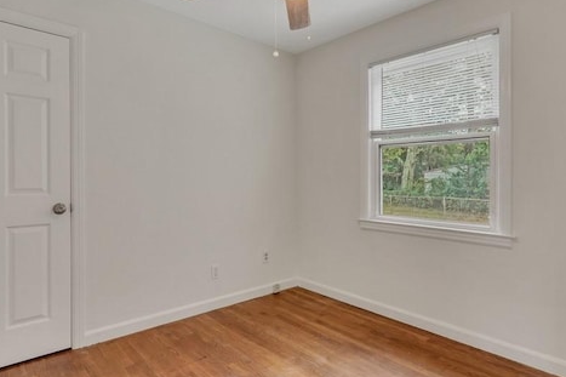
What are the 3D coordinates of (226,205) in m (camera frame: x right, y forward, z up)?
(-0.52, 3.28, -0.15)

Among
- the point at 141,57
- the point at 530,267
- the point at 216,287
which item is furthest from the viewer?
the point at 216,287

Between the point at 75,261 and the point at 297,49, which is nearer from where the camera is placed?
the point at 75,261

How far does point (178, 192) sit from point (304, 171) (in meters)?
1.37

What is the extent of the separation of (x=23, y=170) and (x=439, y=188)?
2905mm

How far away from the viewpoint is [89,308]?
8.33ft

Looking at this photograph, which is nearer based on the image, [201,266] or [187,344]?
[187,344]

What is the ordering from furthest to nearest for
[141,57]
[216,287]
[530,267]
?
[216,287] → [141,57] → [530,267]

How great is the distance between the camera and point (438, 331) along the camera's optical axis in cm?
266

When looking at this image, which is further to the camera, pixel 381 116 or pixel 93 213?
pixel 381 116

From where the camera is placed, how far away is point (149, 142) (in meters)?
2.77

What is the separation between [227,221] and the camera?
10.8 feet

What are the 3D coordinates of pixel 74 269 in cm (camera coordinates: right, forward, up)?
(-142, 247, -55)

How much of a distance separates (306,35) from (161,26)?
129 cm

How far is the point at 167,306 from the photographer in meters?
2.93

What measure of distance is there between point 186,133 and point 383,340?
2.24m

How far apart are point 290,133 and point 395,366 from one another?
7.85ft

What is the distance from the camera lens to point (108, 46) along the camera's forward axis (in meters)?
2.55

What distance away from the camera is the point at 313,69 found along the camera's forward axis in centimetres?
361

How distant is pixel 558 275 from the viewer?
2103mm

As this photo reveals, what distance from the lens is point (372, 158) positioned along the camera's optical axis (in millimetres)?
3145

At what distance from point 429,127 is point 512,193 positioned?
0.76 meters

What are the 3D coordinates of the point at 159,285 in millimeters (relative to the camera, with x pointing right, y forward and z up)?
(-986, 2878, -770)
